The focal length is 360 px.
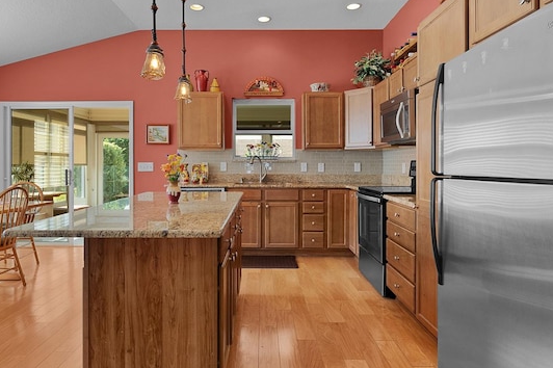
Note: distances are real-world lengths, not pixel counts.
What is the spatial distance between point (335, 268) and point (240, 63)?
3.09 m

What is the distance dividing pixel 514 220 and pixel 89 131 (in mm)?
6562

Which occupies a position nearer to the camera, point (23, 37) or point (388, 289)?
point (388, 289)

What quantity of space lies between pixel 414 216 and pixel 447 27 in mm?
1247

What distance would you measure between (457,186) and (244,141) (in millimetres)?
3868

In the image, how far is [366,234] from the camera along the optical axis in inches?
148

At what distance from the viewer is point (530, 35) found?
122cm

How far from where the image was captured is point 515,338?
131cm

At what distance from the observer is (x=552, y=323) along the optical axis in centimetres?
116

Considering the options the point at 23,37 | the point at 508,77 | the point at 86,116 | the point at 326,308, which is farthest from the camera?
the point at 86,116

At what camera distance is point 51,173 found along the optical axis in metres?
5.30

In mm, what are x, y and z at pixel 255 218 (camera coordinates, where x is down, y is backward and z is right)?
(441, -4658, -277)

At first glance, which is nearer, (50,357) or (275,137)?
(50,357)

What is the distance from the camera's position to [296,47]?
17.1ft

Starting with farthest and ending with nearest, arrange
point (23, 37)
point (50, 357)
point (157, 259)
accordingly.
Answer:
point (23, 37) > point (50, 357) > point (157, 259)

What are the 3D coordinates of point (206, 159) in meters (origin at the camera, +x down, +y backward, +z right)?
(-0.36, -5.22, -1.02)

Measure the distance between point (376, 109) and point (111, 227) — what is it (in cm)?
363

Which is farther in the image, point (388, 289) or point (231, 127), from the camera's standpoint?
point (231, 127)

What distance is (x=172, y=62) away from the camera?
510 cm

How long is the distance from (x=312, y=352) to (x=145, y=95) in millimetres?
4229

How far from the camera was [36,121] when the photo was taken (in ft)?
17.1

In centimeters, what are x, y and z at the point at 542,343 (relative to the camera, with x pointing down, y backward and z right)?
(50, -120, 83)

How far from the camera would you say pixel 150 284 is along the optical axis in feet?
5.50
